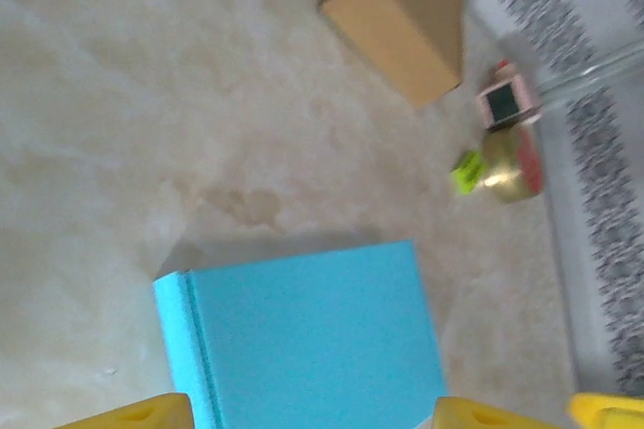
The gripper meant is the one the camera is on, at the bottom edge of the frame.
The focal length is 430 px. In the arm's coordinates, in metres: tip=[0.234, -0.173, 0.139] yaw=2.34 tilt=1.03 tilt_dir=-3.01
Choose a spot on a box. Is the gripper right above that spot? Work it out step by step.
Box: pixel (409, 36)
Going straight down, the gripper lands at: (98, 403)
Gap right in the picture ~ 0.197 m
Gap up in the picture ~ 0.304 m
Picture right, in the arm's axes = (cos(yaw), sin(yaw)) = (cos(2.34), sin(2.34)) = (-0.696, 0.718)
Picture up, in the arm's axes = (-sin(yaw), cos(yaw)) = (-0.718, -0.696)
Move = gap right * picture right + gap up * picture up = 0.197 * (-0.696, 0.718) + 0.304 * (-0.718, -0.696) = (-0.355, -0.070) m
Goal = tip + move = (0.234, -0.173) + (-0.355, -0.070) = (-0.121, -0.243) m
Length of the move = sqrt((-0.355)**2 + (-0.070)**2) = 0.362 m
Lined up (within 0.02 m)? 0.362 >= 0.02, so no
